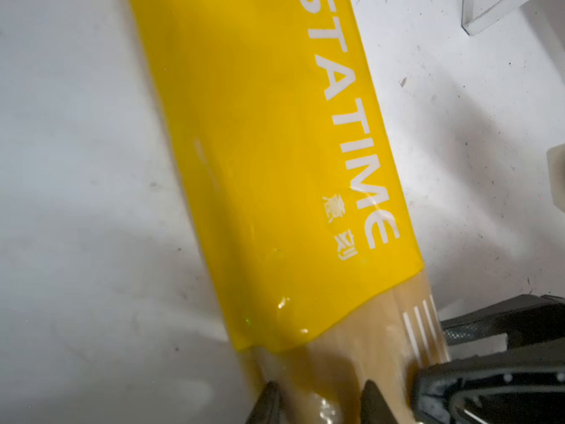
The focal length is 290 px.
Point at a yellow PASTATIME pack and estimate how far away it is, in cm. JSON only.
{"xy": [257, 57], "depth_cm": 9.0}
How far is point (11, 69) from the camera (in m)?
0.072
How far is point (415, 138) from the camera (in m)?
0.164
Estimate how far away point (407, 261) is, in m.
0.117
